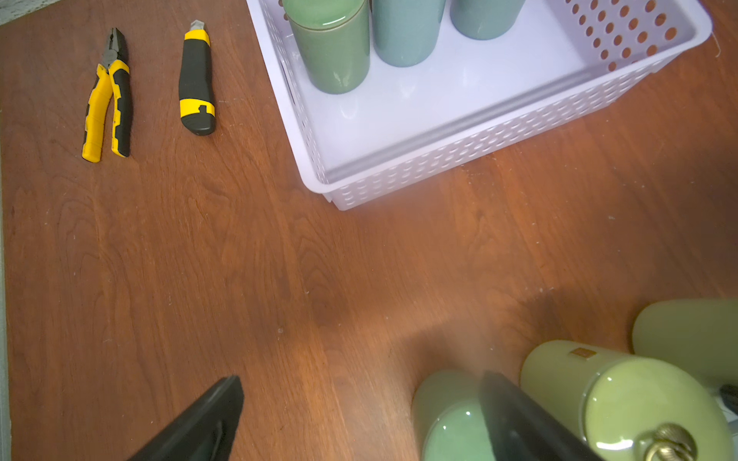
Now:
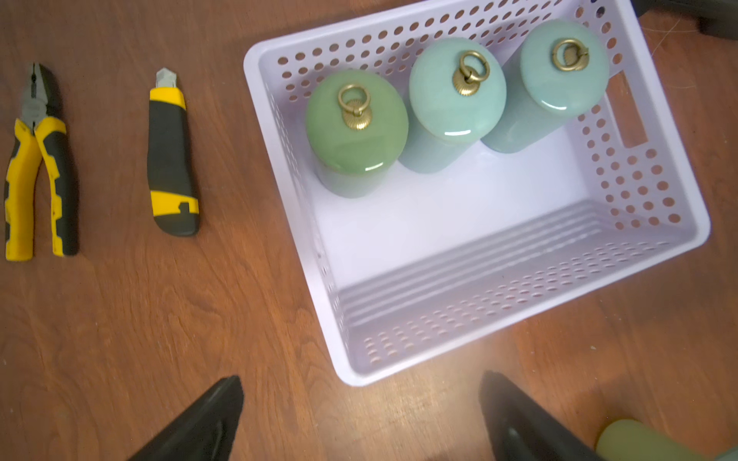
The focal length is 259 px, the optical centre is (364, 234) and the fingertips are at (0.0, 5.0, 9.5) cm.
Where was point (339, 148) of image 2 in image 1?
[308, 4]
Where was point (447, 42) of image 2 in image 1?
out of view
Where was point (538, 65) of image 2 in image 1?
out of view
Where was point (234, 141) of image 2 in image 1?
[244, 64]
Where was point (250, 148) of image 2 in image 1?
[256, 67]
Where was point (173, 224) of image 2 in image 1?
[194, 122]
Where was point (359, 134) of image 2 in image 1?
out of view
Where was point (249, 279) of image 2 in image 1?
[252, 168]
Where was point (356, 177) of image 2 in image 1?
[327, 41]
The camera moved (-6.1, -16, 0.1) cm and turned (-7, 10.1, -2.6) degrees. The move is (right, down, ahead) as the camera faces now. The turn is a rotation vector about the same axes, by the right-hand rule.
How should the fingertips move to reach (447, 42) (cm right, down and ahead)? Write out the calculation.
Same point in image 1: out of view, so can't triangulate
Estimated depth ≈ 20.3 cm
Right of the camera ≈ 6.5 cm
Down from the camera ≈ -14.2 cm
Offset = (right, down, depth) - fingertips = (6.5, -14.2, 20.3) - (0.0, 5.0, 9.5) = (6.5, -19.2, 10.8) cm
Between the fingers? no
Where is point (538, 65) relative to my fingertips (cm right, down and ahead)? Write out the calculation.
Same point in image 1: out of view, so can't triangulate
Estimated depth ≈ 21.2 cm
Right of the camera ≈ 14.3 cm
Down from the camera ≈ -13.0 cm
Offset = (right, down, depth) - fingertips = (14.3, -13.0, 21.2) - (0.0, 5.0, 9.5) = (14.3, -18.0, 11.7) cm
Between the fingers? no
